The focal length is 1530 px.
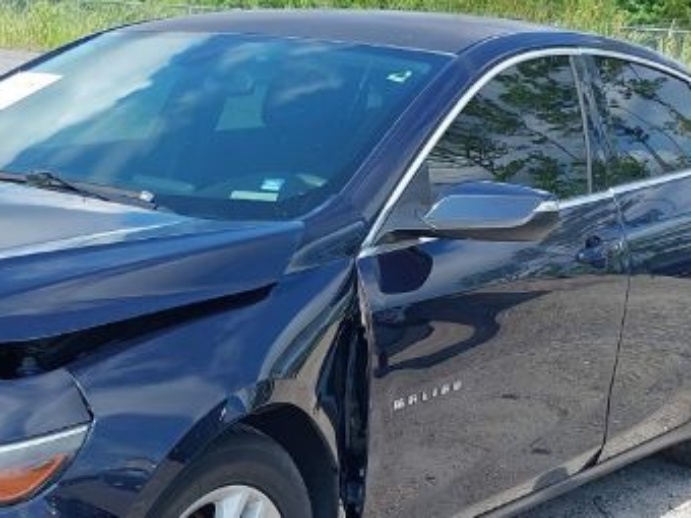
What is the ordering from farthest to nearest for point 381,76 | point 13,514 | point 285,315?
point 381,76 → point 285,315 → point 13,514

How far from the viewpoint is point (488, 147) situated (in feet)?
14.3

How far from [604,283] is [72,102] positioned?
169 centimetres

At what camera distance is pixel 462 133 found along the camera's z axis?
13.9ft

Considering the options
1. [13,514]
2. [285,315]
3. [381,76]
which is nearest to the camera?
[13,514]

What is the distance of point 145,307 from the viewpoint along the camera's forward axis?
3.12 m

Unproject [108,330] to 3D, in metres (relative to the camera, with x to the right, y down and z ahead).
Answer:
(-0.47, 0.14, 3.04)

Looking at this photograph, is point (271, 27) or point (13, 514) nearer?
point (13, 514)

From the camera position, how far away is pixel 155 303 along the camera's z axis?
3152 mm

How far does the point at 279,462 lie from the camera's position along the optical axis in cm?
341

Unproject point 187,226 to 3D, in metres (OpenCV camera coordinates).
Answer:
(-0.36, -0.08, 3.54)

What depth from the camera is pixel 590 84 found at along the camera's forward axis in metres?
5.02

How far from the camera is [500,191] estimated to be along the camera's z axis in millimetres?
3959

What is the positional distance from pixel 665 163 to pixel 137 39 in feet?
5.96

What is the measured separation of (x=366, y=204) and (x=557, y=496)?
5.35 feet

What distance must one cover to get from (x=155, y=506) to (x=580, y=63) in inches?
99.3

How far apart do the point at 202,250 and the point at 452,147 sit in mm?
1044

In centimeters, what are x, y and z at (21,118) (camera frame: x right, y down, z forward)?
(-96, -42, 452)

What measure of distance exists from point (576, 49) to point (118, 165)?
65.4 inches

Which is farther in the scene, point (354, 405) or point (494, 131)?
point (494, 131)

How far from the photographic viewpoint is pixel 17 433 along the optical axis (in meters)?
2.78

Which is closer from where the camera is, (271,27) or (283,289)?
(283,289)

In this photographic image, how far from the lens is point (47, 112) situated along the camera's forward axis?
4.51 m
